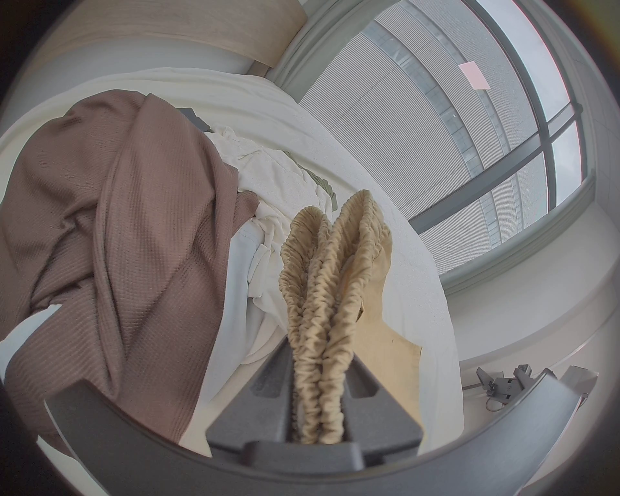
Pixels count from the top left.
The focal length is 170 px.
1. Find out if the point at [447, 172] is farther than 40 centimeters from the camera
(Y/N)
Y.
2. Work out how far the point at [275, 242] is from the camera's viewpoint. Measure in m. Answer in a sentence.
Along the camera's viewing axis, the point at [275, 242] is 0.177 meters out.
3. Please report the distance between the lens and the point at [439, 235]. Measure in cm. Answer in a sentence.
Along the camera's viewing axis, the point at [439, 235] is 125.3 centimeters out.
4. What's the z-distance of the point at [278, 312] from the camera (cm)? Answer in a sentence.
Relative to the camera, the point at [278, 312] sits at a depth of 15.1 centimeters.
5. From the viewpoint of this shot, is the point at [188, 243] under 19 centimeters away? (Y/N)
Y.
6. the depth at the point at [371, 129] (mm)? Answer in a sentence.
The point at [371, 129] is at a depth of 935 millimeters.
